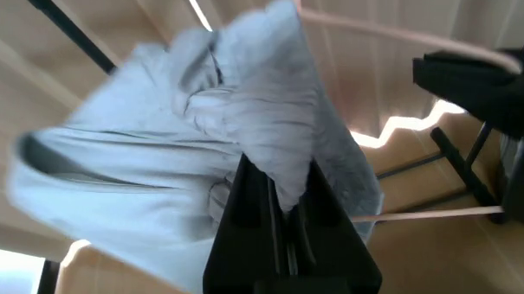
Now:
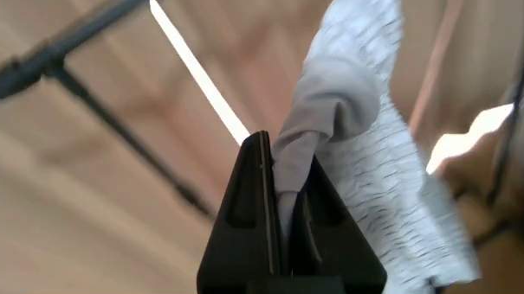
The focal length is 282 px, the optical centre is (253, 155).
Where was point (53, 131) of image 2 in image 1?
[35, 32]
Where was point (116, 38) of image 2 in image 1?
out of view
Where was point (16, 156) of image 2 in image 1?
[1, 52]
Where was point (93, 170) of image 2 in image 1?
[78, 77]
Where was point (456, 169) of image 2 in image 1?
[443, 131]
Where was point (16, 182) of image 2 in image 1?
[4, 77]
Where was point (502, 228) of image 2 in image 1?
[464, 193]
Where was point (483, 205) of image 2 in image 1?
[456, 169]
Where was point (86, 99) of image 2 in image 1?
[48, 8]
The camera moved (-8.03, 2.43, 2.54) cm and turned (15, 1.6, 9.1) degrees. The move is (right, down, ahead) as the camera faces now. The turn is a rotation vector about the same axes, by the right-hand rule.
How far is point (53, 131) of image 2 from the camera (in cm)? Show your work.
Match in image 1: (35, 32)
Lens distortion: small
With the camera's turn undone = (35, 32) rotated by (-15, -1.6, -9.1) degrees = (25, 145)
Disparity in x = 25 - 53 = -28 px
Pixels from centre = 25 - 253 = -228 px
Depth = (focal length * move right - pixels from centre * move ahead) / disparity = (282 * (-8.03) - (-228) * 2.54) / (-28) = (-2264.46 - (-579.12)) / (-28) = -1685.34 / (-28) = 60.2 cm
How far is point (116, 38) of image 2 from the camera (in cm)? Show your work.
Match in image 1: out of view, so can't triangulate
Depth by eye ~ 55.5 cm
